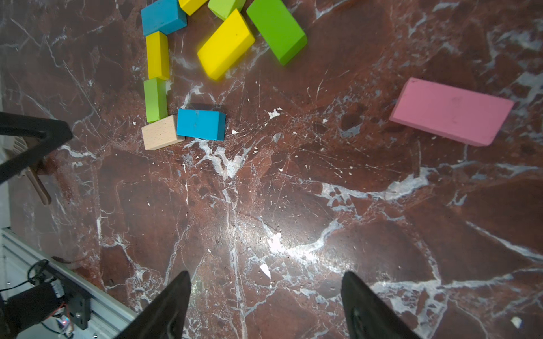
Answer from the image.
<question>Give the straight-line distance between the pink block seen at (x=453, y=112) and the tool tip.
A: 16 centimetres B: 33 centimetres</question>
<answer>A: 16 centimetres</answer>
